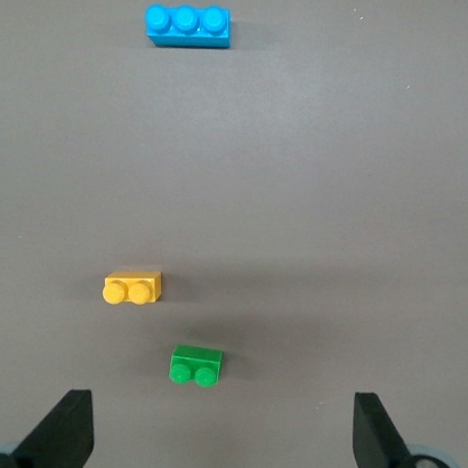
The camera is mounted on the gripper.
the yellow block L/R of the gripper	Left
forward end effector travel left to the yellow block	0.361m
